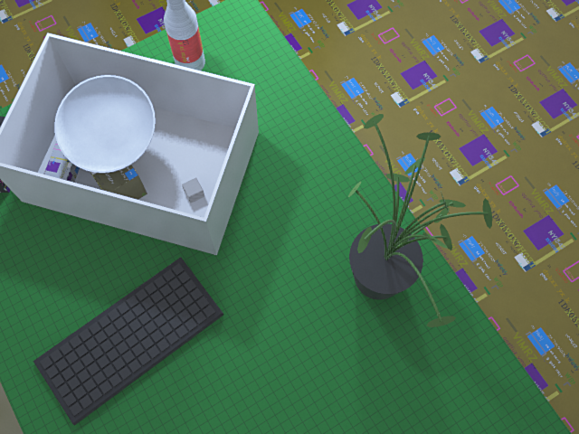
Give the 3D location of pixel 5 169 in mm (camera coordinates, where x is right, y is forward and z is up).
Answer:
(-463, 1103, 78)

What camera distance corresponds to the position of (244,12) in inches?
55.55

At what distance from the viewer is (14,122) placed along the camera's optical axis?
114.9cm

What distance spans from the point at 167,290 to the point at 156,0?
4.456 feet

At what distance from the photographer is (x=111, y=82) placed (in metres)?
1.19

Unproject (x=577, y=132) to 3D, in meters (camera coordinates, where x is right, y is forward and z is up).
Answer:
(0.872, 2.045, 0.256)

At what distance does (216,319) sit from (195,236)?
0.491 feet

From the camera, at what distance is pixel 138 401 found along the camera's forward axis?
44.26 inches

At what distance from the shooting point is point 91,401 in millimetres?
1108

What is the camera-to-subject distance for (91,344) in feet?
3.75

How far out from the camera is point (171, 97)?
126.5 centimetres

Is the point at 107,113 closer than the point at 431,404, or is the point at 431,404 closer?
the point at 431,404

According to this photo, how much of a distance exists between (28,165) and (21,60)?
1056mm

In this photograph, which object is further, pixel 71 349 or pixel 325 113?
pixel 325 113

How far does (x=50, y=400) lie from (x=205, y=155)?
0.51m

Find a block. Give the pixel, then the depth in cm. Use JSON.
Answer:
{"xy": [193, 190], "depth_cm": 122.8}

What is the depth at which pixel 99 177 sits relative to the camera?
117.8 centimetres
